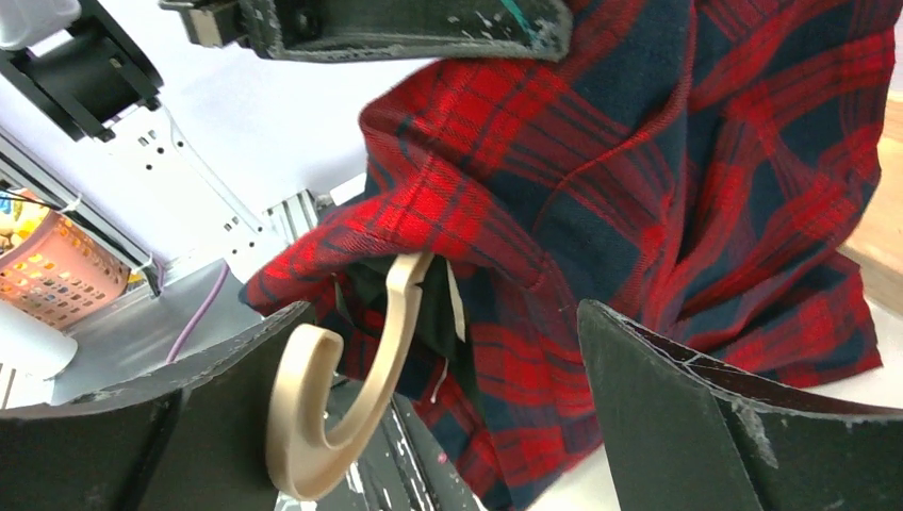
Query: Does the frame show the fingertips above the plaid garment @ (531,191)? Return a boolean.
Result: False
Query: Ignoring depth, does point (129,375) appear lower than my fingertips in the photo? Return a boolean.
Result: True
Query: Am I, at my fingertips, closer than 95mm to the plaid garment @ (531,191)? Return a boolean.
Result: True
